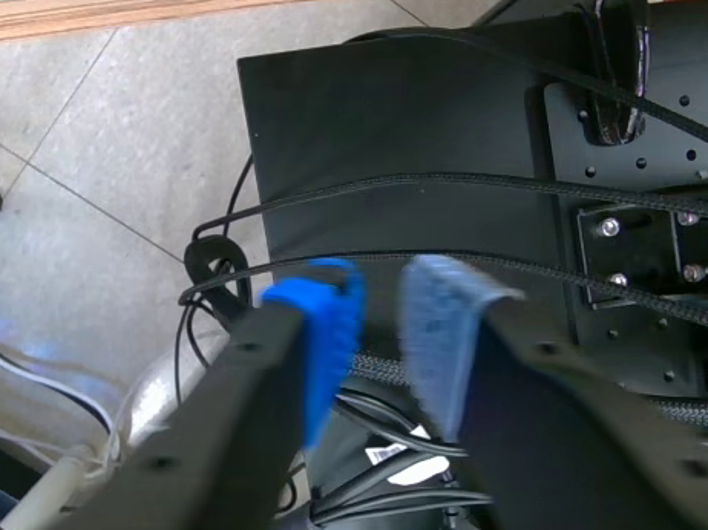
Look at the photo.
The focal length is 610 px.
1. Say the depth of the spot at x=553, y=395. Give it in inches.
3.2
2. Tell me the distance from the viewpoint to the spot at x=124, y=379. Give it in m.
0.840
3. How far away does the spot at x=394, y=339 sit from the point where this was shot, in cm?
32.8
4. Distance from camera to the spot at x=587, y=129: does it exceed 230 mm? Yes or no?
yes
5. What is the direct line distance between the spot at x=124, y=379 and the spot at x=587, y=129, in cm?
72.2
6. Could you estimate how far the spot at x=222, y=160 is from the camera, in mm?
836
